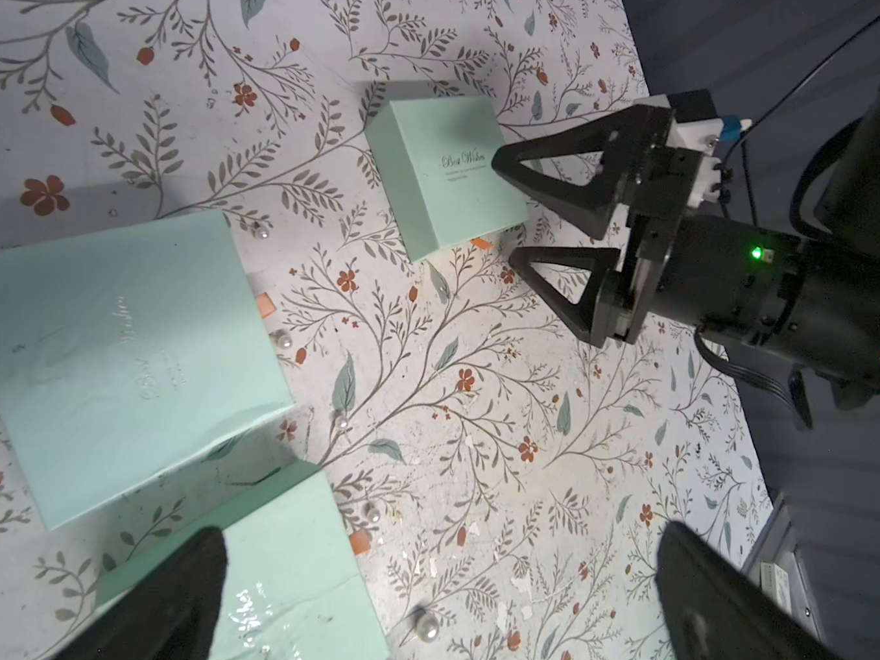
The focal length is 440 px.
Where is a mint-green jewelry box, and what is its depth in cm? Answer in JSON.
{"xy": [436, 141], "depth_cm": 28.3}
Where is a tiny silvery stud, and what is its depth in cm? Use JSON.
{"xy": [428, 625], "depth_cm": 25.7}
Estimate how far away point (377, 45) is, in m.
0.31
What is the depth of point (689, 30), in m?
0.54
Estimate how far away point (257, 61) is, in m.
0.26
